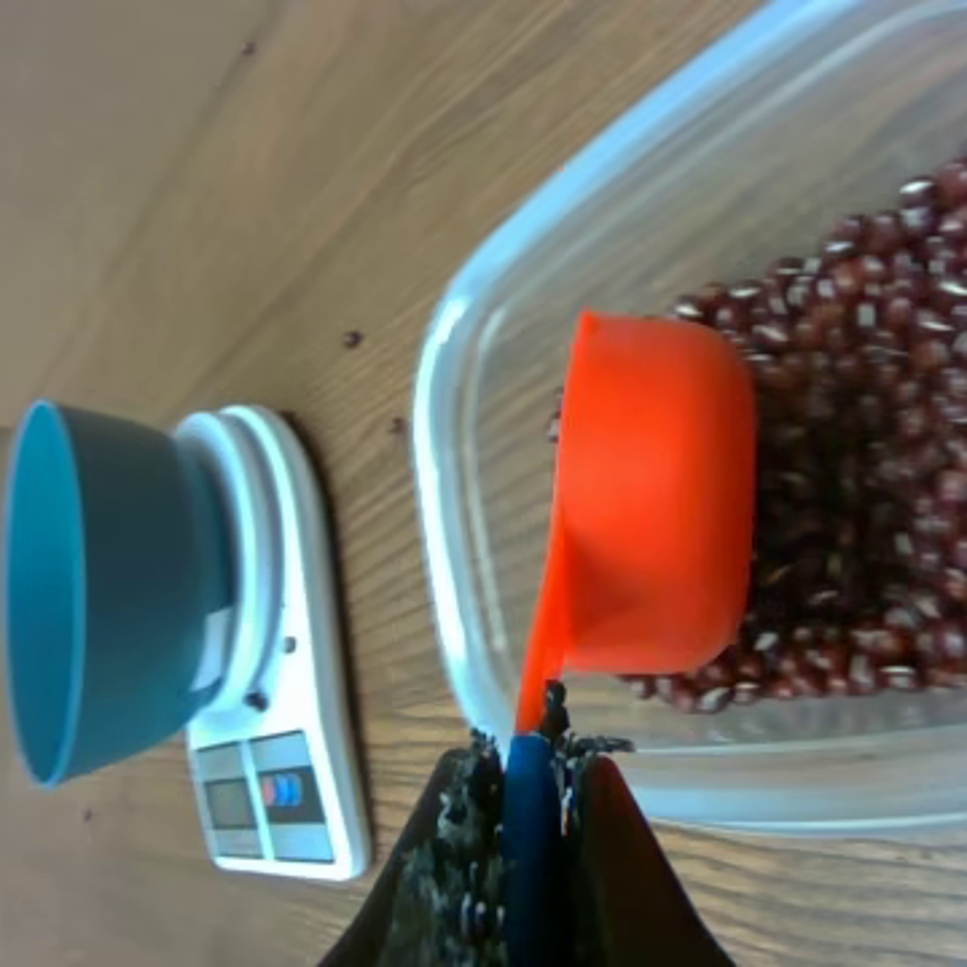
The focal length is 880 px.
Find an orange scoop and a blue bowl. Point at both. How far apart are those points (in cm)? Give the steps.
Orange scoop: at (646, 586), depth ≈ 13.3 cm
Blue bowl: at (114, 511), depth ≈ 33.3 cm
Gap across the image ≈ 18.3 cm
Depth gap = 33.3 − 13.3 = 20.0 cm
Total distance = √(gap across the image² + depth gap²) = √(18.3² + 20.0²) = 27.1 cm
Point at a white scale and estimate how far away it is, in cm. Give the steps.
Position in the image: (269, 737)
Opposite edges: (227, 410), (289, 873)
Size in the image = √((289 − 227)² + (873 − 410)²) = 467 px
Actual size ≈ 20.9 cm
Distance = focal length × actual size / size in the image = 880 × 20.9 / 467 = 39.4 cm
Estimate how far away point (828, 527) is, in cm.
17.1
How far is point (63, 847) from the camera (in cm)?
76.7
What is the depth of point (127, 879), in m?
0.62
